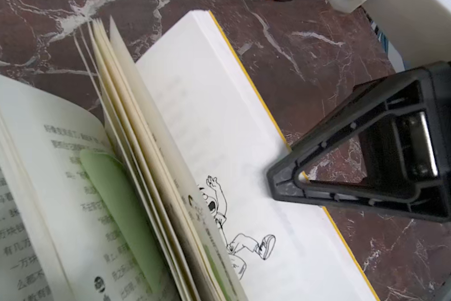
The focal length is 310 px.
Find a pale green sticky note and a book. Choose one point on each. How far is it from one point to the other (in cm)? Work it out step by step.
Pale green sticky note: pixel (105, 171), depth ~ 15.9 cm
Book: pixel (115, 228), depth ~ 14.9 cm
Difference in the image plane ~ 2.7 cm
Depth difference = 15.9 - 14.9 = 1.0 cm
Total distance = sqrt(difference in the image plane**2 + depth difference**2) = sqrt(2.7**2 + 1.0**2) = 2.9 cm
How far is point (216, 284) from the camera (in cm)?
12.3
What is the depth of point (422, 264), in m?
0.413
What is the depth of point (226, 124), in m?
0.164
